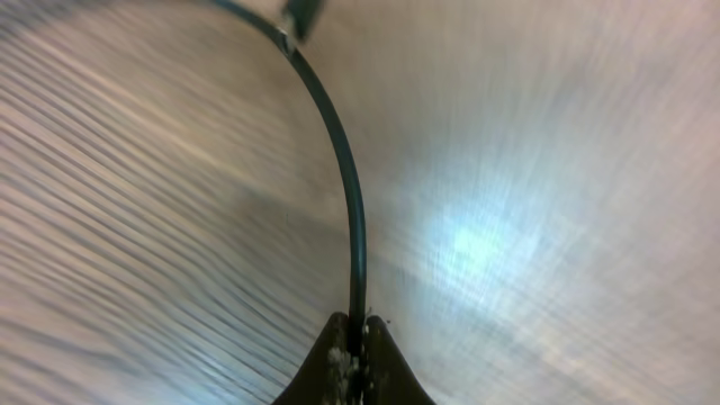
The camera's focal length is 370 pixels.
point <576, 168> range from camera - 129 mm
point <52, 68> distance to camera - 126 mm
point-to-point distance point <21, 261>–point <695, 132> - 246 mm
